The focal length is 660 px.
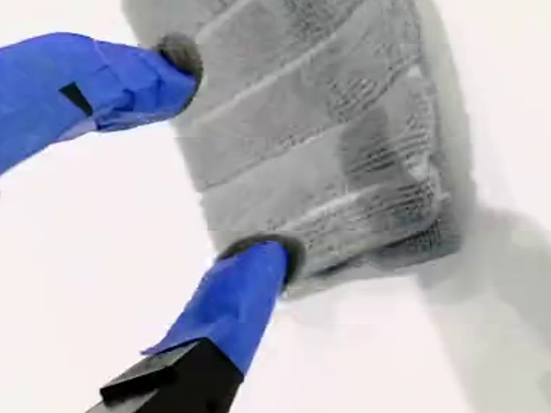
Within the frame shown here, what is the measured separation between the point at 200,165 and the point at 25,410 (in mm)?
163

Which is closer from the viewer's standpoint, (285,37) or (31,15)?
(285,37)

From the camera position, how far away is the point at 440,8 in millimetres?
174

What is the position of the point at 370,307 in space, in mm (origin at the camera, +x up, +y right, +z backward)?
(-31, 30, -205)

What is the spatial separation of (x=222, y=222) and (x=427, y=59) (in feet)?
0.283

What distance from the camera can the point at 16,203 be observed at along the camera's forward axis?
0.287 metres

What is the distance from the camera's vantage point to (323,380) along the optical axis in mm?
216

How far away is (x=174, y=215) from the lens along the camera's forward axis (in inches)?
9.23

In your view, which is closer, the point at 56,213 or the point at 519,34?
the point at 519,34

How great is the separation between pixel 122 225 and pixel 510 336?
144mm

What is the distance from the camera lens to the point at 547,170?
0.168 metres

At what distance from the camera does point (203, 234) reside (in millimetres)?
228

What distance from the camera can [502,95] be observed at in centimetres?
17.0

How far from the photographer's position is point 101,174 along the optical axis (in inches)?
9.97

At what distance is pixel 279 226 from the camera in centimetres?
20.7

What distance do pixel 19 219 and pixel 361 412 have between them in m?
0.166

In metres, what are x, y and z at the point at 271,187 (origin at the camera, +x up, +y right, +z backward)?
(0.006, -0.001, -0.207)

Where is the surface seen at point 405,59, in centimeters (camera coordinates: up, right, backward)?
(4.0, 3.5, -17.5)

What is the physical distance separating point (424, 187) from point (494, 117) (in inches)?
1.05

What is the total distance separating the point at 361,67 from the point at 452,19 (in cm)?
2.8

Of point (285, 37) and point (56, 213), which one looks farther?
point (56, 213)
